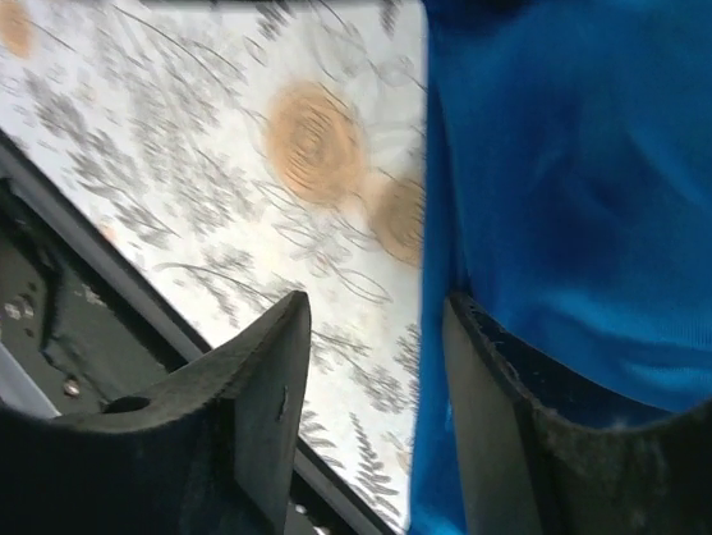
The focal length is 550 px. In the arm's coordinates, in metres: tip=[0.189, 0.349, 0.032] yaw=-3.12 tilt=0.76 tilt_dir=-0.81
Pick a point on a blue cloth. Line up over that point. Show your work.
Blue cloth: at (611, 90)
Where the gripper would land: (423, 269)
Gap right in the picture: about 0.048 m
Gap up in the picture: about 0.055 m
Picture right, in the arm's axes = (cos(yaw), sin(yaw)) = (cos(-3.12), sin(-3.12)) = (-1.000, -0.022)
Picture up, in the arm's axes = (-sin(yaw), cos(yaw)) = (0.022, -1.000)
Move = gap right * picture right + gap up * picture up = 0.048 * (-1.000, -0.022) + 0.055 * (0.022, -1.000) = (-0.047, -0.056) m
Goal = tip + move = (0.189, 0.349) + (-0.047, -0.056) = (0.142, 0.293) m
Length of the move = sqrt((-0.047)^2 + (-0.056)^2) = 0.073 m
Lined up to begin with (within 0.02 m)? 0.073 >= 0.02, so no
